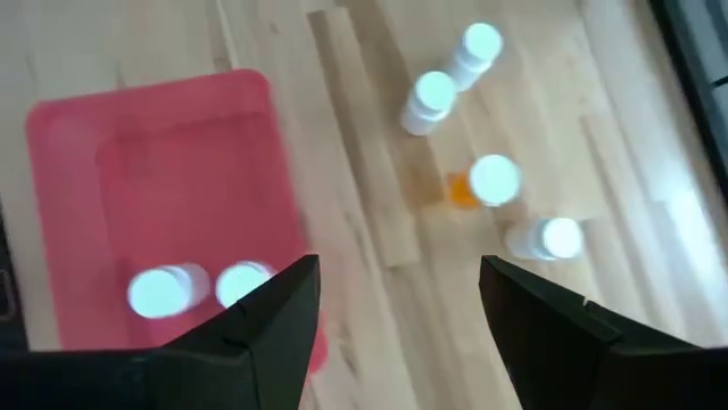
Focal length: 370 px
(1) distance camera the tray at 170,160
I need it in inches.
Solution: Approximately 13.9 inches.
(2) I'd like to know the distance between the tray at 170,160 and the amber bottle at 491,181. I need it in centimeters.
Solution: About 30.2 centimeters apart.
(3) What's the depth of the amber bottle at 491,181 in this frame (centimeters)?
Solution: I'd say 32.3 centimeters.
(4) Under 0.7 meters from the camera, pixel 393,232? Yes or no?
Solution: Yes.
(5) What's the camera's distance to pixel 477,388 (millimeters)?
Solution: Roughly 365 millimeters.
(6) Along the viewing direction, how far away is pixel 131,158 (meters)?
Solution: 0.349 meters or so.
